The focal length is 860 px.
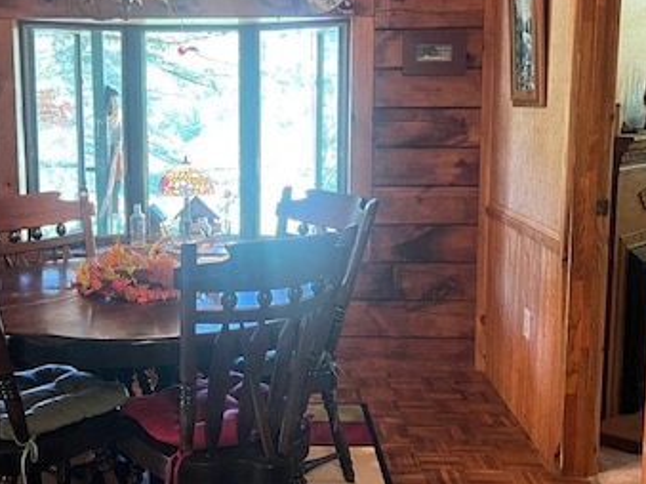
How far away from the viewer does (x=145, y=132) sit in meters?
4.27

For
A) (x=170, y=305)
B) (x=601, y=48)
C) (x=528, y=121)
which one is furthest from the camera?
(x=528, y=121)

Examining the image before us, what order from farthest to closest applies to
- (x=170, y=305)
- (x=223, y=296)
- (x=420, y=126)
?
1. (x=420, y=126)
2. (x=170, y=305)
3. (x=223, y=296)

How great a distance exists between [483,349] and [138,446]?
230cm

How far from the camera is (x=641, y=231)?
348 cm

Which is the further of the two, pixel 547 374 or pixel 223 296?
pixel 547 374

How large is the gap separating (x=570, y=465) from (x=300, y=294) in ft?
4.97

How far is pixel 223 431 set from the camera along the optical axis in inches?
81.3

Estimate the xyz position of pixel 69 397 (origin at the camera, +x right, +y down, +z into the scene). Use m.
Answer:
(-0.67, 0.41, 2.22)

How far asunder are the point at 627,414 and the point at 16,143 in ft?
9.46

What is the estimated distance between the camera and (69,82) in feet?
13.4

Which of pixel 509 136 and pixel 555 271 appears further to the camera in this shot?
pixel 509 136

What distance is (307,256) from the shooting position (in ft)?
6.28

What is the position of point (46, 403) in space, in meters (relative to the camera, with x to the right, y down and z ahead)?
(-0.72, 0.42, 2.19)

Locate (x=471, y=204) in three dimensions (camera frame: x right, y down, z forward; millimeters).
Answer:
(684, -176, 4080)

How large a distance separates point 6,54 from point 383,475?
2.51 meters

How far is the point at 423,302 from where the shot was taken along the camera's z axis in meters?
4.15

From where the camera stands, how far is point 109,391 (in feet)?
7.54

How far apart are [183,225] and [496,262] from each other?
158cm

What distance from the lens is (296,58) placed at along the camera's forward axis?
4.23m

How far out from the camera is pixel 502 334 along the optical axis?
380 cm

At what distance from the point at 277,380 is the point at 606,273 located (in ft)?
4.74

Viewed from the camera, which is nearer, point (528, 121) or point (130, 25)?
point (528, 121)
